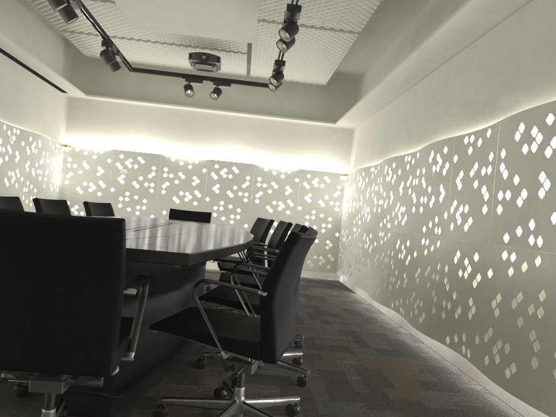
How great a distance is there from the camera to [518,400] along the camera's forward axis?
246cm

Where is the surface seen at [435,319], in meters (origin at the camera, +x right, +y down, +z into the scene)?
(1.01, 0.70, 3.37)

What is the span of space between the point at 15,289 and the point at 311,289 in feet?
15.2

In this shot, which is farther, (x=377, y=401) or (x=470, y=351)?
(x=470, y=351)

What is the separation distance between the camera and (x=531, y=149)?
2411 millimetres

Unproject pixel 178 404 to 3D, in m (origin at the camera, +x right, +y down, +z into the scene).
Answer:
(-0.37, 0.73, 2.00)

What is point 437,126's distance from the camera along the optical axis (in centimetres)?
390

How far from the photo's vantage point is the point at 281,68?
4.43 m

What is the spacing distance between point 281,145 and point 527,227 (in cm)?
480

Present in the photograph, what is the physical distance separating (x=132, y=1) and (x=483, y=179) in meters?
2.57

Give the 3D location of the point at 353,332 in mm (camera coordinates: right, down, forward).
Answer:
(547, 903, 3854)

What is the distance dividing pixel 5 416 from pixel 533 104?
263 centimetres

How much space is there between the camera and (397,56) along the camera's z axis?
520 cm

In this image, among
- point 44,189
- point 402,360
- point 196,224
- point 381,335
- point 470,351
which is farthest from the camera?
point 44,189

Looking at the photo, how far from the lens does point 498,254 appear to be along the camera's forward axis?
2.66 metres

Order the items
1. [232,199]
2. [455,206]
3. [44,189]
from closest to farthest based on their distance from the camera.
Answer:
[455,206] < [44,189] < [232,199]

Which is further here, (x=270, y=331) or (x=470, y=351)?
(x=470, y=351)

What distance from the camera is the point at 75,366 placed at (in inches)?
58.4

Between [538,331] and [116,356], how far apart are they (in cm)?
171

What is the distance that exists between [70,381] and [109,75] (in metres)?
5.88

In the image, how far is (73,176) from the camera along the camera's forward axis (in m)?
6.69

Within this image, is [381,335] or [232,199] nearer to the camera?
[381,335]

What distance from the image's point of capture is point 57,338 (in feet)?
4.87
